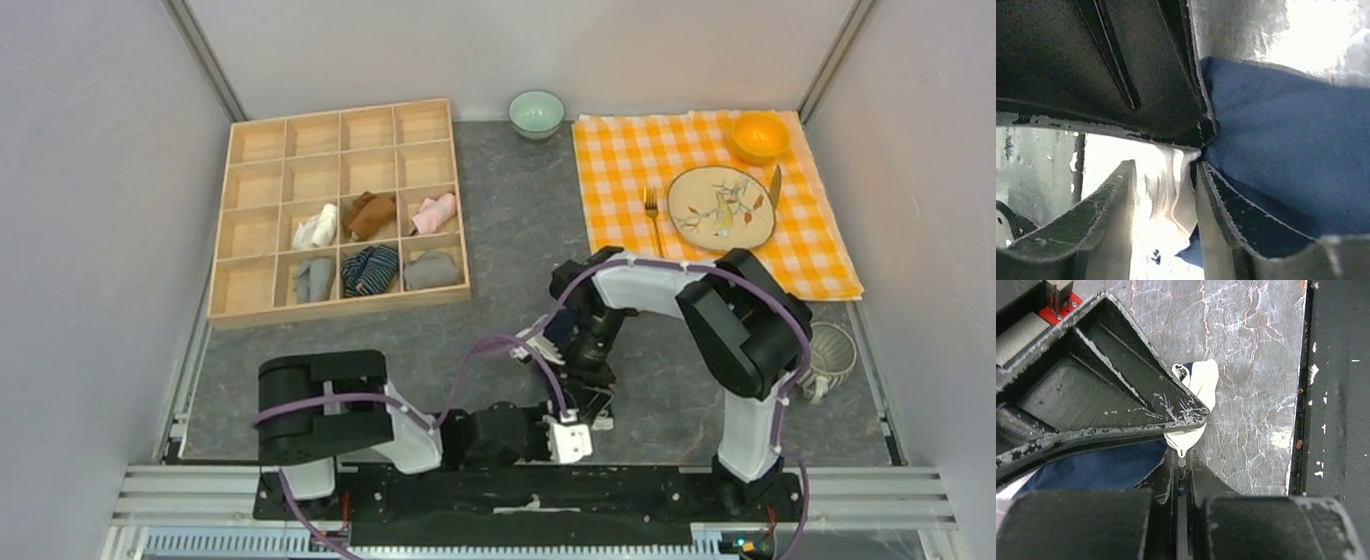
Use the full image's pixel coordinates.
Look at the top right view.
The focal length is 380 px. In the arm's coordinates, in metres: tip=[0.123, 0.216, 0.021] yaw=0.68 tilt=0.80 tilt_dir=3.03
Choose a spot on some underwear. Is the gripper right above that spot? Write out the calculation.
Underwear: at (1350, 150)
Going straight down, the gripper lands at: (1166, 174)
Gap right in the picture: about 0.062 m
Gap up in the picture: about 0.023 m
Picture right, in the arm's axes = (cos(yaw), sin(yaw)) = (cos(0.68), sin(0.68)) = (0.778, 0.629)
Picture up, in the arm's axes = (-sin(yaw), cos(yaw)) = (-0.629, 0.778)
Move = gap right * picture right + gap up * picture up = 0.062 * (0.778, 0.629) + 0.023 * (-0.629, 0.778) = (0.034, 0.057) m
Target = tip + move = (0.123, 0.216) + (0.034, 0.057) = (0.157, 0.273) m
Length of the move = sqrt(0.034^2 + 0.057^2) = 0.066 m
Lined up (within 0.02 m)? 0.066 >= 0.02, so no
